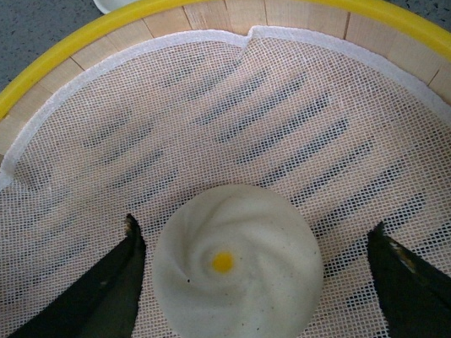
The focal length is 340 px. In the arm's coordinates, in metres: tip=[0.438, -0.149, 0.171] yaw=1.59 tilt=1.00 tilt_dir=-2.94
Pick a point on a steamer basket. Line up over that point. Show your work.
Steamer basket: pixel (423, 50)
Where the gripper would land: (251, 241)
Offset right in the image ≈ 0.059 m
Offset up in the image ≈ 0.058 m
Image right, in the arm's axes = (cos(yaw), sin(yaw)) = (cos(1.59), sin(1.59)) = (-0.019, 1.000)
Image up, in the arm's axes = (-sin(yaw), cos(yaw)) = (-1.000, -0.019)
Move = offset right × image right + offset up × image up = 0.059 × (-0.019, 1.000) + 0.058 × (-1.000, -0.019) = (-0.059, 0.058) m
Target = tip + move = (0.438, -0.149) + (-0.059, 0.058) = (0.379, -0.091) m
Distance to move = √((-0.059)² + 0.058²) = 0.083 m
Already lined up (within 0.02 m)? 0.083 ≥ 0.02, so no
